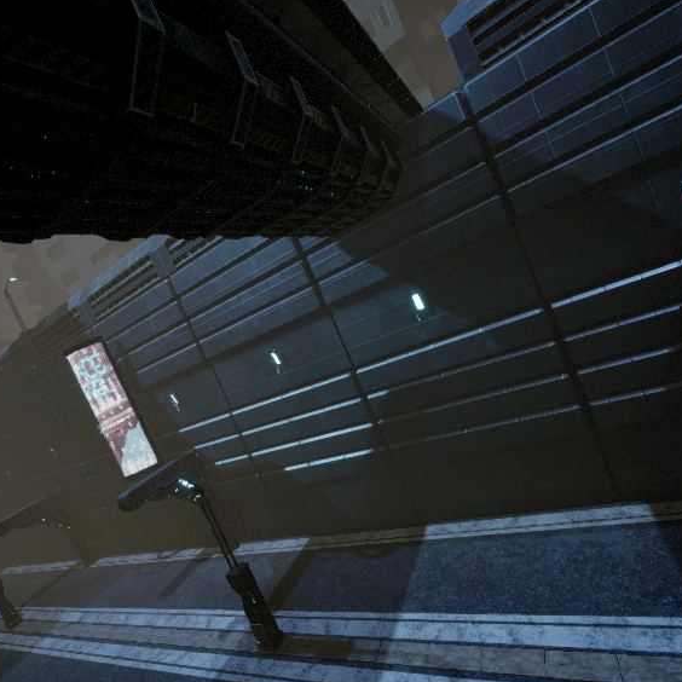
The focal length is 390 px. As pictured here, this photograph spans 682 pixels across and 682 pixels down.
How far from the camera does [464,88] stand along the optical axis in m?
9.87

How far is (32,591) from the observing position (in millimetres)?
22347

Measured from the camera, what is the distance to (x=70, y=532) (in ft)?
73.3

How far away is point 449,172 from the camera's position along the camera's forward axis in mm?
10437

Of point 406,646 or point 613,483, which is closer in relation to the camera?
point 406,646

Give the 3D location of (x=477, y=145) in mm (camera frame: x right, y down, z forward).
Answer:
(3460, -4982, 10027)

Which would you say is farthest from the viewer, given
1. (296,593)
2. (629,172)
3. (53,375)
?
(53,375)

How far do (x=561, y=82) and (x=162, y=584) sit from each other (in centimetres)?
2258

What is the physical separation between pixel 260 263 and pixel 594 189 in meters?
9.75

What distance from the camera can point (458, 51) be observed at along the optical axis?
396 inches

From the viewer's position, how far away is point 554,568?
970cm

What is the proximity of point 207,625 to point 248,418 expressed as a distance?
7.05 metres

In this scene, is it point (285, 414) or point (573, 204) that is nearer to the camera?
point (573, 204)

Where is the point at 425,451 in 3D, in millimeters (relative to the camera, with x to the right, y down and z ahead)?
(2727, 3619, 12674)

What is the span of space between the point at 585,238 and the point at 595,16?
4.67 m

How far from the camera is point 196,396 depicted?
54.4 ft

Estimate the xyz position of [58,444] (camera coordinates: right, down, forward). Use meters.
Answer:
(-16.50, 6.04, 22.09)

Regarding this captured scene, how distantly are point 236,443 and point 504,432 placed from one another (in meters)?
10.4

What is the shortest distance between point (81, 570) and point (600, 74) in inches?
1255

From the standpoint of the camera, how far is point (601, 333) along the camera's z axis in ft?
32.6

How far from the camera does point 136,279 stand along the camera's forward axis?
1650cm

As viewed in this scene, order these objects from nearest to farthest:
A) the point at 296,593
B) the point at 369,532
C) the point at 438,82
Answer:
the point at 296,593 → the point at 369,532 → the point at 438,82

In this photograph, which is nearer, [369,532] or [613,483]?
[613,483]
